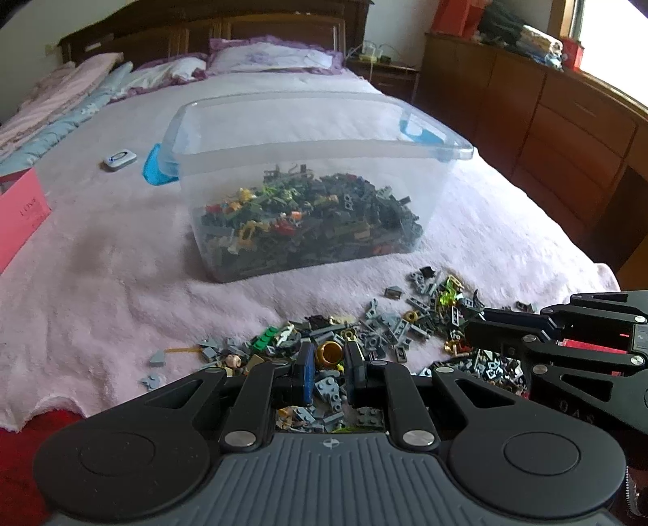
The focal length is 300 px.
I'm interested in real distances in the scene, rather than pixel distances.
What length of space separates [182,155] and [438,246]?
30.3 centimetres

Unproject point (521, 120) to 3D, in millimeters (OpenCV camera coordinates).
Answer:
(936, -772, 1121)

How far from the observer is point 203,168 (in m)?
0.186

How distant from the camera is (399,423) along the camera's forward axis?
64 millimetres

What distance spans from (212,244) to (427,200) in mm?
216

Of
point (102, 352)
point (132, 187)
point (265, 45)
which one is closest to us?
point (102, 352)

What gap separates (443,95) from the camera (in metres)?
1.636

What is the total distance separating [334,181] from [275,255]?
0.092m

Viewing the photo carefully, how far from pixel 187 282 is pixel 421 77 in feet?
7.484

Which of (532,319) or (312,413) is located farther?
(312,413)

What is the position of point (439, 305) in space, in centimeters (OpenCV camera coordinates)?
(10.7, 2.8, 28.8)

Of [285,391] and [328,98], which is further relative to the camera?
[328,98]

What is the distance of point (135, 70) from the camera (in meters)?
1.187

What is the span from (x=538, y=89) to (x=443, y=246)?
1322mm

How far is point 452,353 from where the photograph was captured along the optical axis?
25.3cm

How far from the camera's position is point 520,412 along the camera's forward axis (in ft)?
0.197

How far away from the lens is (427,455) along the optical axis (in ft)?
0.170

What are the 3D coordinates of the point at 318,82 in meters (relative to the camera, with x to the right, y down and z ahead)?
(-0.053, -0.818, 1.082)

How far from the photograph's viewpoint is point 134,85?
42.26 inches

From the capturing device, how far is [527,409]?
0.060 meters

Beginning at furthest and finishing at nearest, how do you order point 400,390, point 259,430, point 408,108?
point 408,108 > point 400,390 > point 259,430

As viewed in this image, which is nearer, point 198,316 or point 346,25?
point 198,316

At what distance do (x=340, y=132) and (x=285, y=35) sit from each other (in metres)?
1.664
